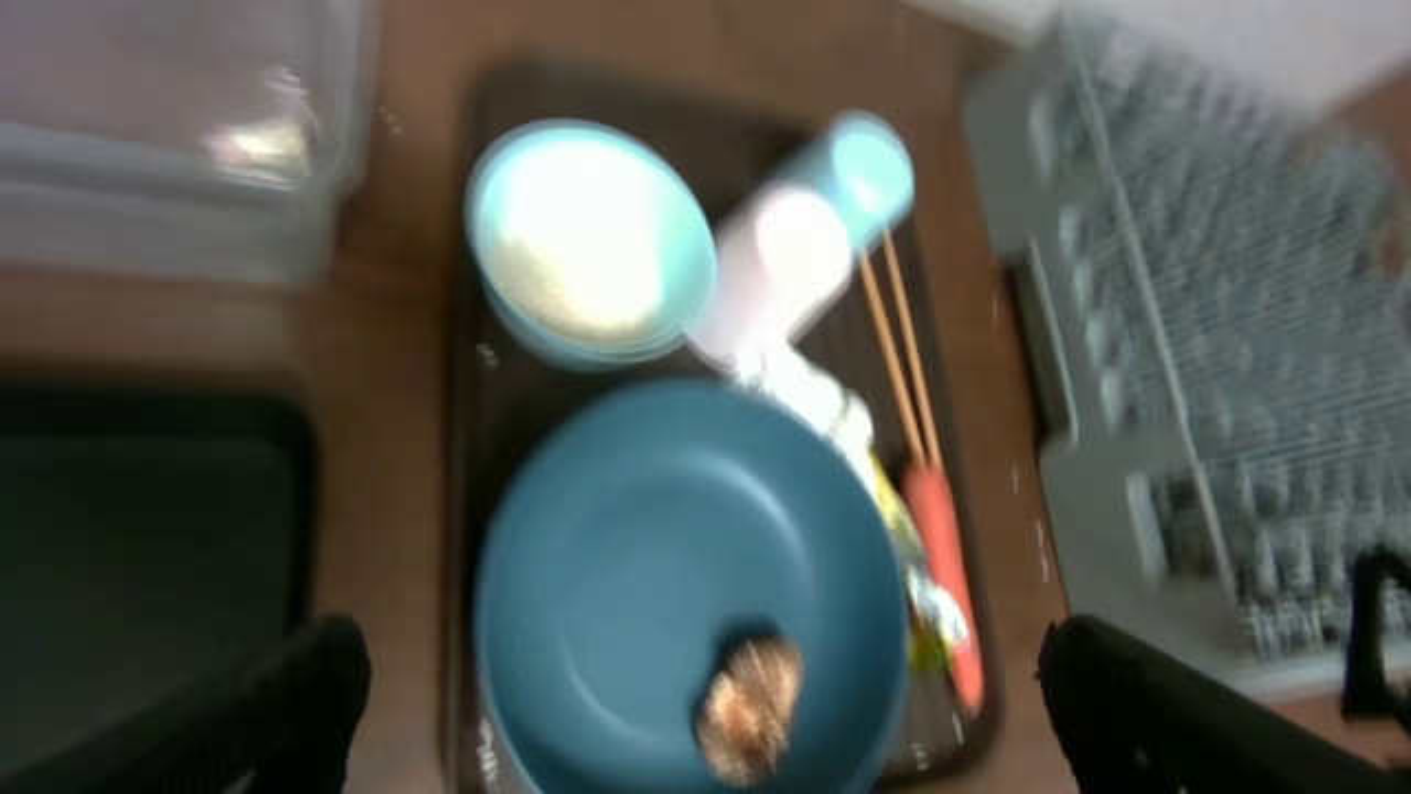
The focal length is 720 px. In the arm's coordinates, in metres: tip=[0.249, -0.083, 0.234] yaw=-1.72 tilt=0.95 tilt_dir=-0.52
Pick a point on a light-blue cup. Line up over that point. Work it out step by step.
Light-blue cup: at (596, 162)
Going straight down, the gripper lands at: (440, 681)
Offset right in the picture ~ 0.034 m
Offset up in the picture ~ 0.252 m
Picture right, in the arm's axes = (cos(yaw), sin(yaw)) = (cos(-1.72), sin(-1.72)) = (-0.149, -0.989)
Picture up, in the arm's axes = (-sin(yaw), cos(yaw)) = (0.989, -0.149)
Move = offset right * picture right + offset up * picture up = 0.034 * (-0.149, -0.989) + 0.252 * (0.989, -0.149) = (0.244, -0.071) m
Target = tip + move = (0.249, -0.083) + (0.244, -0.071) = (0.493, -0.154) m
Distance to move = sqrt(0.244**2 + (-0.071)**2) = 0.254 m
Lined up before moving (within 0.02 m)? 0.254 >= 0.02, so no
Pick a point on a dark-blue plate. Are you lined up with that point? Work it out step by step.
Dark-blue plate: at (688, 532)
Going straight down, the gripper lands at: (440, 681)
Offset right in the picture ~ 0.108 m
Offset up in the picture ~ 0.073 m
Picture right, in the arm's axes = (cos(yaw), sin(yaw)) = (cos(-1.72), sin(-1.72)) = (-0.149, -0.989)
Picture up, in the arm's axes = (-sin(yaw), cos(yaw)) = (0.989, -0.149)
Move = offset right * picture right + offset up * picture up = 0.108 * (-0.149, -0.989) + 0.073 * (0.989, -0.149) = (0.056, -0.118) m
Target = tip + move = (0.249, -0.083) + (0.056, -0.118) = (0.305, -0.201) m
Distance to move = sqrt(0.056**2 + (-0.118)**2) = 0.131 m
Lined up (within 0.02 m)? 0.131 >= 0.02, so no
